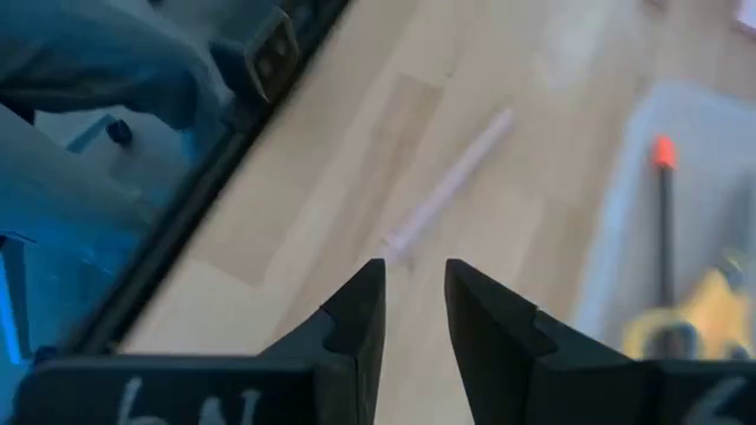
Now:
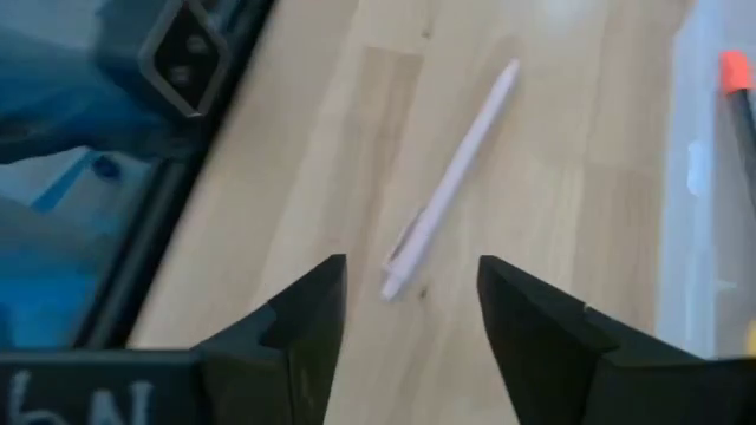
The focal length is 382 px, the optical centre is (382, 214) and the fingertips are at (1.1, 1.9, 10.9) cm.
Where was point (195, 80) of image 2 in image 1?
[271, 75]
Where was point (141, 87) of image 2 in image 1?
[233, 72]
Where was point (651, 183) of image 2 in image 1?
[589, 221]
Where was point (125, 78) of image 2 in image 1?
[224, 63]
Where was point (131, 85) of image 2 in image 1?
[225, 69]
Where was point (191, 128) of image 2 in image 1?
[257, 109]
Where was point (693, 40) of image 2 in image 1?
[641, 122]
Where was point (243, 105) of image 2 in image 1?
[296, 101]
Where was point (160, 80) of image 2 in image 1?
[251, 70]
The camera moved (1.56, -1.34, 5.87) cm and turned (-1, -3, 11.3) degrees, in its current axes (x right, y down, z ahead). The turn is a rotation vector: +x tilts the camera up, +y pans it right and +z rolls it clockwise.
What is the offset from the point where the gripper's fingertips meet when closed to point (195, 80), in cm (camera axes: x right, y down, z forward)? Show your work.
In image 1: (271, 75)
Lens distortion: small
Without the rotation = (271, 75) rotated by (1, 3, -11.3) degrees = (266, 92)
Shift in x = 266 - 195 = 71 px
Pixels from centre = 266 - 382 = -116 px
Depth = (focal length × move right - pixels from centre × move ahead) / shift = (382 × 1.56 - (-116) × 5.87) / 71 = (595.92 - (-680.92)) / 71 = 1276.84 / 71 = 18.0 cm
Right of the camera = (x - centre x) × depth / focal length = (195 - 382) × 18.0 / 382 = -8.8 cm
Down from the camera = (y - centre y) × depth / focal length = (80 - 214) × 18.0 / 382 = -6.3 cm
From the fingertips = (right, down, depth) - fingertips = (-8.8, -6.3, 18.0) - (1.1, 1.9, 10.9) = (-9.9, -8.2, 7.1) cm
Between the fingers? no
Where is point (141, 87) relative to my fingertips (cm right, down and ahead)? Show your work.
In image 1: (233, 72)
Lens distortion: small
Without the rotation = (233, 72) rotated by (1, 3, -11.3) degrees = (230, 97)
Shift in x = 230 - 141 = 89 px
Pixels from centre = 230 - 382 = -152 px
Depth = (focal length × move right - pixels from centre × move ahead) / shift = (382 × 1.56 - (-152) × 5.87) / 89 = (595.92 - (-892.24)) / 89 = 1488.16 / 89 = 16.7 cm
Right of the camera ≈ -10.7 cm
Down from the camera ≈ -5.6 cm
From the fingertips = (right, down, depth) - fingertips = (-10.7, -5.6, 16.7) - (1.1, 1.9, 10.9) = (-11.8, -7.5, 5.8) cm
Between the fingers? no
